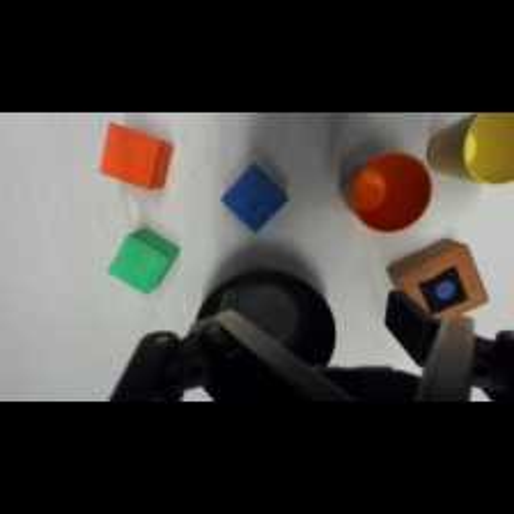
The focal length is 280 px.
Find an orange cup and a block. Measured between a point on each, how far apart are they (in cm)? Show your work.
Orange cup: pixel (393, 191), depth ≈ 32.9 cm
Block: pixel (145, 258), depth ≈ 33.0 cm
Offset across the image ≈ 30.5 cm
Depth offset = 33.0 − 32.9 = 0.1 cm
Distance = √(offset across the image² + depth offset²) = √(30.5² + 0.1²) = 30.5 cm
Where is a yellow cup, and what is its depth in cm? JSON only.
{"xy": [478, 148], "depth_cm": 32.3}
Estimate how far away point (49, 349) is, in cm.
41.6
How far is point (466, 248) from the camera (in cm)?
32.2
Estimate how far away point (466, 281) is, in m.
0.329
